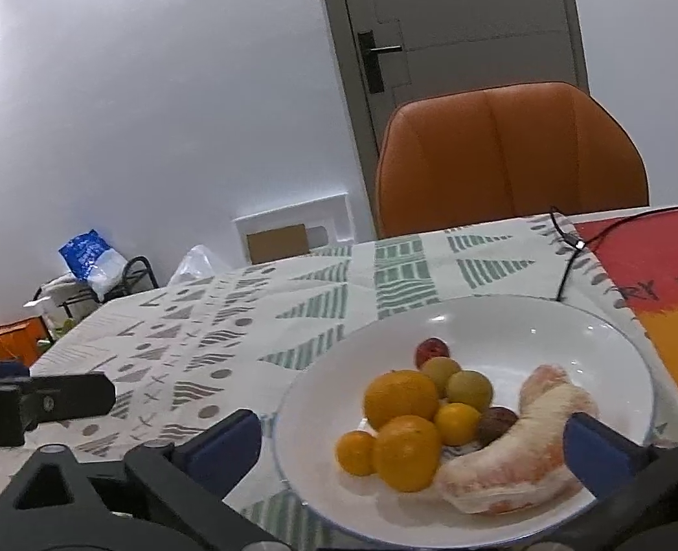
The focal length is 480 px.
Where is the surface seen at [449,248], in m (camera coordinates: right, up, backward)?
(0.122, 0.030, -0.524)

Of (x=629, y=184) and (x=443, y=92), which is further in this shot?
(x=443, y=92)

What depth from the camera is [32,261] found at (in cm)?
209.9

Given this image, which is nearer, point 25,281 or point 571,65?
point 571,65

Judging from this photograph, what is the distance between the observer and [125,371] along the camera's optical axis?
444 mm

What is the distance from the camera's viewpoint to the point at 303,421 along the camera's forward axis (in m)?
0.27

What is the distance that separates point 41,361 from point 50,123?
1760 mm

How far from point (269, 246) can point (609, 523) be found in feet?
6.03

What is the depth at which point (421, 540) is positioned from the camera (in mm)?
169

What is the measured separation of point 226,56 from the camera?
1.65 metres

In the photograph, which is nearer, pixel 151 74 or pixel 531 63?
pixel 531 63

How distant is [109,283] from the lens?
184.4cm

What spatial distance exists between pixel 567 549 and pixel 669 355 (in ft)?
0.95

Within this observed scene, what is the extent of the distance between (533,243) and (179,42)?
1675 millimetres

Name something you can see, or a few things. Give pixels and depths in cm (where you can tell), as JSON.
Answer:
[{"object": "brown fruit", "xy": [496, 425], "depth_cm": 22.6}, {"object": "red fruit", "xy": [431, 351], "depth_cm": 30.8}, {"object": "white plate", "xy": [525, 325], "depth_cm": 29.8}, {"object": "black cable", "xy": [577, 247]}]

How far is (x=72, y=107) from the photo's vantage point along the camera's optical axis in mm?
1788

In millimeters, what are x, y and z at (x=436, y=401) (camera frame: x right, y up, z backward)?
(52, -68, -252)

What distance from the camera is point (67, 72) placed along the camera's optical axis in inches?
68.13
